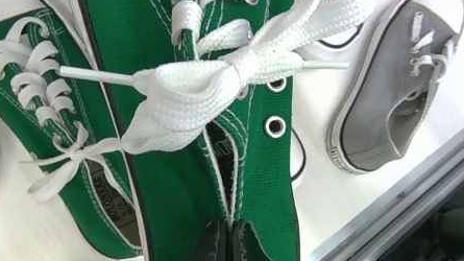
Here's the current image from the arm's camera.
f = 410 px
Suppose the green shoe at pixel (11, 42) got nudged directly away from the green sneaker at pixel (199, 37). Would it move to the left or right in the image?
left
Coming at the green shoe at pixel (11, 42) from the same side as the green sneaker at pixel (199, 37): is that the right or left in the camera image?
right
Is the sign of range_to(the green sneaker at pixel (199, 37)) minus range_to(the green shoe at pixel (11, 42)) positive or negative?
negative
